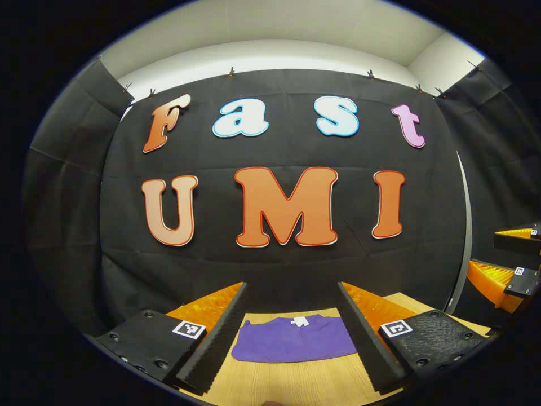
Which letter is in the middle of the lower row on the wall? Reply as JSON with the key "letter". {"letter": "M"}
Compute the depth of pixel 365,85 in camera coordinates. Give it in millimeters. That's 619 millimeters.
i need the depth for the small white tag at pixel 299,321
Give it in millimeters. Depth: 590 millimeters.
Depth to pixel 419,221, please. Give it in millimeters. Roughly 595 millimeters.
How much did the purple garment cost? The photo doesn't show what the garment cost, so I can't tell.
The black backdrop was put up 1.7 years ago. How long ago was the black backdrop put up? 1.7 years ago
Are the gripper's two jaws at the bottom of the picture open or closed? Open
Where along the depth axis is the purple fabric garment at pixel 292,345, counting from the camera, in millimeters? 415 millimeters.
